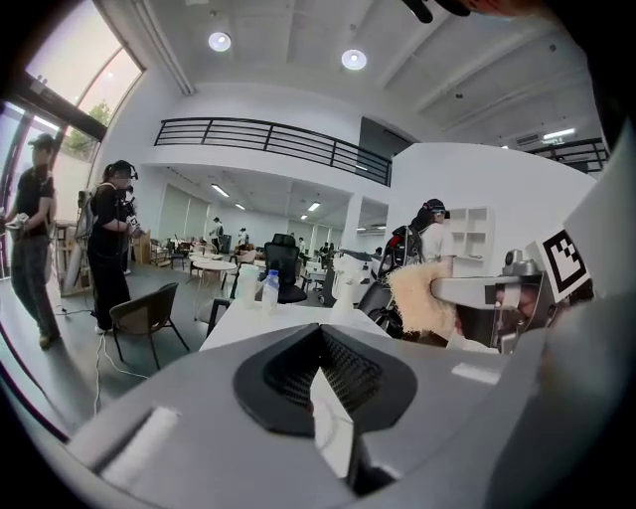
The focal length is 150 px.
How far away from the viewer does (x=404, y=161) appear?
289.4cm

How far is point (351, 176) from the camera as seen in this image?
3.215m

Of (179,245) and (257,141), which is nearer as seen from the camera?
(257,141)

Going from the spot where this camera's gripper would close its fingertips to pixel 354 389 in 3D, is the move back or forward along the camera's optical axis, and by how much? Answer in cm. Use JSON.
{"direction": "back", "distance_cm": 4.2}

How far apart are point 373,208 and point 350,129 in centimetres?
223.2

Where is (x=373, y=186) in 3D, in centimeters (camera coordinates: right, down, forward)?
(135.5, -157.0, 332.4)

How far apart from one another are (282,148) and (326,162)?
3.462 ft

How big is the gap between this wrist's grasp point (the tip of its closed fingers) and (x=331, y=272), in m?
2.557

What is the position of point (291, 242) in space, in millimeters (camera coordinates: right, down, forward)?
(-369, -138, 2172)

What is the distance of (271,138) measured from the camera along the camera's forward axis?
2.876 metres

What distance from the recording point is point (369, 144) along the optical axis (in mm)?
3533

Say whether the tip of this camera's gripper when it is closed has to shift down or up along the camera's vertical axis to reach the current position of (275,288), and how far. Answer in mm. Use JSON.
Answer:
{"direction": "down", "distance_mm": 110}

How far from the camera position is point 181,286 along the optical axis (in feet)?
7.128

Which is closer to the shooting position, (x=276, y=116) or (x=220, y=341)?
(x=220, y=341)

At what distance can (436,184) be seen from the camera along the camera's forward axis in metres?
2.047

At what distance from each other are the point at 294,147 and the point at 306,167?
2.040 ft

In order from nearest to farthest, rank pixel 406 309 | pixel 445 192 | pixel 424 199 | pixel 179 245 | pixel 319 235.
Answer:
pixel 406 309
pixel 445 192
pixel 424 199
pixel 179 245
pixel 319 235

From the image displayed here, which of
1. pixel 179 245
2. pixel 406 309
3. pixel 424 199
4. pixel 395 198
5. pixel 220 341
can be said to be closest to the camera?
pixel 406 309

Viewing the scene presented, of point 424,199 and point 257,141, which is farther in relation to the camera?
point 257,141

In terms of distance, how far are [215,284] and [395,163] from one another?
5.050 meters

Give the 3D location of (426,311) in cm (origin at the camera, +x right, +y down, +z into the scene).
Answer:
(13.6, 7.5, 15.4)

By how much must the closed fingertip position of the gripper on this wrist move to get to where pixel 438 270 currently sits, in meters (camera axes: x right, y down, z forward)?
(0.142, -0.029, 0.044)

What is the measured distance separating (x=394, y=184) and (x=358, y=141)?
1491mm

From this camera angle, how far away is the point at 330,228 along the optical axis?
560.4 cm

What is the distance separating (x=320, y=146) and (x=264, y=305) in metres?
3.706

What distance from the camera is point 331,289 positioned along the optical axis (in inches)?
100.40

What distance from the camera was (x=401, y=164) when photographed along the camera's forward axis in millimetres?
2991
